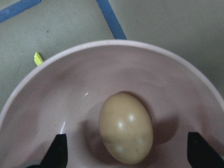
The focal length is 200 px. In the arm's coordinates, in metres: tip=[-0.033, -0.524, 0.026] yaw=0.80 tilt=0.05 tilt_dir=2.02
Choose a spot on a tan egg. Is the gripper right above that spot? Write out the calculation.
Tan egg: pixel (125, 128)
Where the gripper would land: (125, 138)
Gap right in the picture: about -0.001 m
Gap up in the picture: about 0.011 m
Picture right, in the arm's axes = (cos(yaw), sin(yaw)) = (cos(0.80), sin(0.80)) = (0.697, 0.717)
Picture up, in the arm's axes = (-sin(yaw), cos(yaw)) = (-0.717, 0.697)
Move = gap right * picture right + gap up * picture up = -0.001 * (0.697, 0.717) + 0.011 * (-0.717, 0.697) = (-0.009, 0.007) m
Goal = tip + move = (-0.033, -0.524) + (-0.009, 0.007) = (-0.042, -0.517) m
Distance to move = sqrt((-0.009)^2 + 0.007^2) = 0.011 m
Lined up (within 0.02 m)? 0.011 < 0.02, so yes
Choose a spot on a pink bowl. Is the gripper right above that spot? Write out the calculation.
Pink bowl: pixel (49, 92)
Where the gripper would land: (125, 138)
Gap right in the picture: about -0.060 m
Gap up in the picture: about 0.039 m
Picture right, in the arm's axes = (cos(yaw), sin(yaw)) = (cos(0.80), sin(0.80)) = (0.697, 0.717)
Picture up, in the arm's axes = (-sin(yaw), cos(yaw)) = (-0.717, 0.697)
Move = gap right * picture right + gap up * picture up = -0.060 * (0.697, 0.717) + 0.039 * (-0.717, 0.697) = (-0.070, -0.016) m
Goal = tip + move = (-0.033, -0.524) + (-0.070, -0.016) = (-0.103, -0.540) m
Distance to move = sqrt((-0.070)^2 + (-0.016)^2) = 0.072 m
Lined up (within 0.02 m)? 0.072 >= 0.02, so no
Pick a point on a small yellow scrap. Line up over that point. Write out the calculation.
Small yellow scrap: pixel (37, 59)
Where the gripper would land: (125, 138)
Gap right in the picture: about -0.079 m
Gap up in the picture: about 0.066 m
Picture right, in the arm's axes = (cos(yaw), sin(yaw)) = (cos(0.80), sin(0.80)) = (0.697, 0.717)
Picture up, in the arm's axes = (-sin(yaw), cos(yaw)) = (-0.717, 0.697)
Move = gap right * picture right + gap up * picture up = -0.079 * (0.697, 0.717) + 0.066 * (-0.717, 0.697) = (-0.102, -0.011) m
Goal = tip + move = (-0.033, -0.524) + (-0.102, -0.011) = (-0.135, -0.535) m
Distance to move = sqrt((-0.102)^2 + (-0.011)^2) = 0.103 m
Lined up before the move (within 0.02 m)? 0.103 >= 0.02, so no
